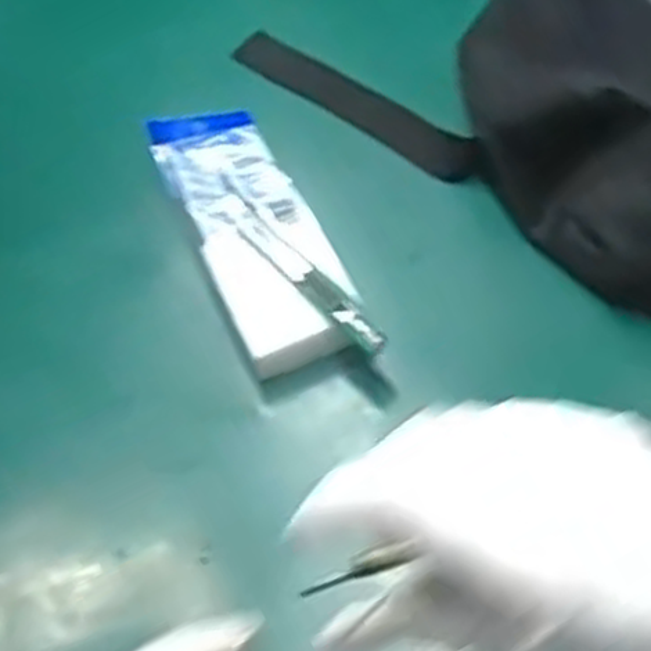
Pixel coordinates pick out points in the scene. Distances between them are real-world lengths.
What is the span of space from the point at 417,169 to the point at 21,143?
33.1 cm

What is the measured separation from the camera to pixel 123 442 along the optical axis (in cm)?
73.7

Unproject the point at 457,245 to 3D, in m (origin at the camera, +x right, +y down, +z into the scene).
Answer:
(0.090, -0.053, 0.707)

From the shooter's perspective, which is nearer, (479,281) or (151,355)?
(479,281)

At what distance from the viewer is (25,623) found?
616mm

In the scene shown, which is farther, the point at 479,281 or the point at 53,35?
the point at 53,35

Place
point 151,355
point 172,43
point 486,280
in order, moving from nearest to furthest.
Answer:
point 486,280
point 151,355
point 172,43

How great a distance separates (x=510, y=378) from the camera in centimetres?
66.7

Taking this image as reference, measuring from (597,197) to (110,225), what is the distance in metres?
0.39

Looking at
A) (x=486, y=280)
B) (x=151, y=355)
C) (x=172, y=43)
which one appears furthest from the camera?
(x=172, y=43)

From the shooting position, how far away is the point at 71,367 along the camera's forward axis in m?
0.77

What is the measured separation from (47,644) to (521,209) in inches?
15.18

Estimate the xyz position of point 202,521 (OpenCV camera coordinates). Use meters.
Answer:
(-0.080, 0.131, 0.695)

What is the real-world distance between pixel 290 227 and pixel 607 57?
22.2cm

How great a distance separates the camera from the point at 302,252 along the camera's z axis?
2.139 ft

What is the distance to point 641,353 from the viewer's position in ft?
2.10

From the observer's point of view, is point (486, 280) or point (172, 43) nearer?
point (486, 280)

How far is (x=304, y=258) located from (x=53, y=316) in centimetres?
23.5

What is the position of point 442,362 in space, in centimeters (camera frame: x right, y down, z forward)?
(7.8, 2.5, 68.2)

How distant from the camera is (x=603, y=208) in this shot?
632 millimetres

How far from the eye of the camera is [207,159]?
0.72 meters

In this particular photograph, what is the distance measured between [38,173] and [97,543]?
1.060ft

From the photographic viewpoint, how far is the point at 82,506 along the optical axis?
27.33 inches
